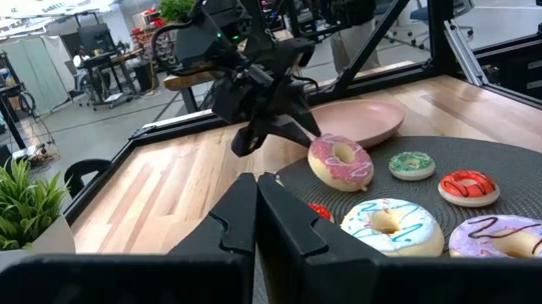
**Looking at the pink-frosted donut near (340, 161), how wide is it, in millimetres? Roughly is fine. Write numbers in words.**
Eighty-one millimetres.

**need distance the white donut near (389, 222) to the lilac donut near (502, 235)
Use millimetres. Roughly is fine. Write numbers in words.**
Eighty-one millimetres.

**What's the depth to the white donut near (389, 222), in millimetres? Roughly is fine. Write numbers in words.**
Three hundred millimetres.

